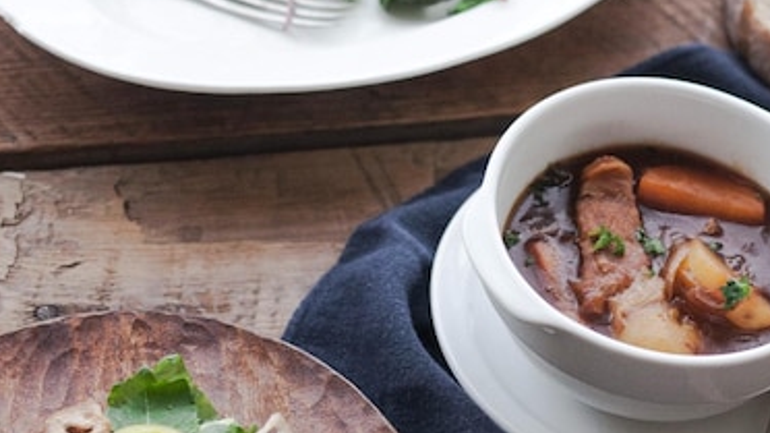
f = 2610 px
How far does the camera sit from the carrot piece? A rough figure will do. Around 91 cm.
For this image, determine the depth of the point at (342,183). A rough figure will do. The camera is 101 cm from the point at (342,183).
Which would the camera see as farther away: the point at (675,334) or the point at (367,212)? That would be the point at (367,212).
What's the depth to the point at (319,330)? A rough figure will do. Maybe 94 cm.
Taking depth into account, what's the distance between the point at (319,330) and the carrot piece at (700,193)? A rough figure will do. Roughly 15 cm in a straight line.
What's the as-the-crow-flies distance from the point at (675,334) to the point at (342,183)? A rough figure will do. Close to 19 cm.
